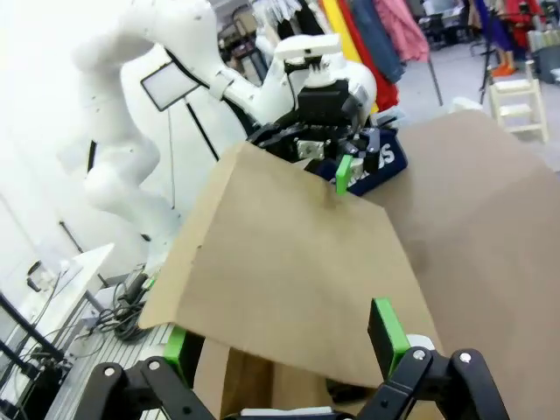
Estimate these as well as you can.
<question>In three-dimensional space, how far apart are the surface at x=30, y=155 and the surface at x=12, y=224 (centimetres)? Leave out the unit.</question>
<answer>61</answer>
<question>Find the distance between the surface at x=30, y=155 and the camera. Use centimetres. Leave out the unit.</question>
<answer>196</answer>
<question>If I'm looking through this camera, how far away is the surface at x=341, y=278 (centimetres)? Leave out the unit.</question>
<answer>22</answer>
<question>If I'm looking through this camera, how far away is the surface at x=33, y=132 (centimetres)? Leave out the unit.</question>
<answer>185</answer>
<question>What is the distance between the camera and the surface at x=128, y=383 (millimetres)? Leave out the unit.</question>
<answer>86</answer>
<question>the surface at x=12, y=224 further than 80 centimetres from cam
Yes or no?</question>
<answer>yes</answer>
